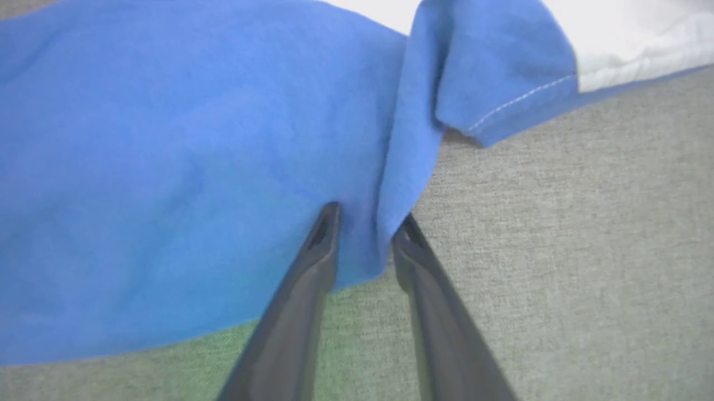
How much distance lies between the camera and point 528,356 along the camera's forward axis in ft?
0.326

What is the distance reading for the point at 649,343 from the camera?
0.104 meters

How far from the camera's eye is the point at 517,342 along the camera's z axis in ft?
0.324
